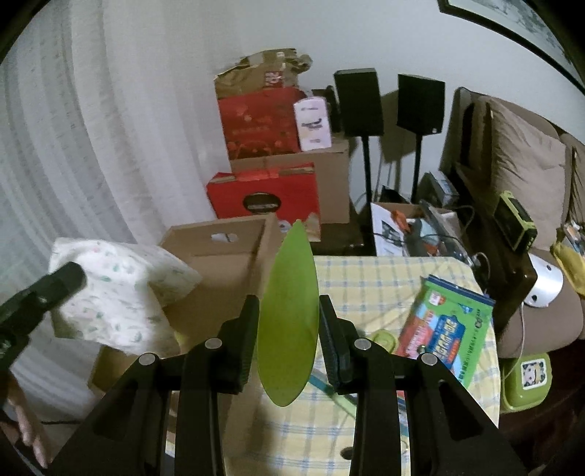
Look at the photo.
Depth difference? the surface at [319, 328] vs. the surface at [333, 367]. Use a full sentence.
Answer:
Measured from the camera, the surface at [319, 328] sits behind the surface at [333, 367] by 33 mm.
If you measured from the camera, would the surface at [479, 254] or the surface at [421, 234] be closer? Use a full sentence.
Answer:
Depth-wise, of the surface at [479, 254] and the surface at [421, 234], the nearer is the surface at [479, 254].
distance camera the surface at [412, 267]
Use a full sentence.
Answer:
The photo places the surface at [412, 267] at a depth of 360 mm.
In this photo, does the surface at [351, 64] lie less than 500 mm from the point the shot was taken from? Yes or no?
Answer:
No
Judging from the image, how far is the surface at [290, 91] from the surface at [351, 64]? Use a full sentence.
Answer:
Going straight from the surface at [290, 91] to the surface at [351, 64] covers 417 mm.
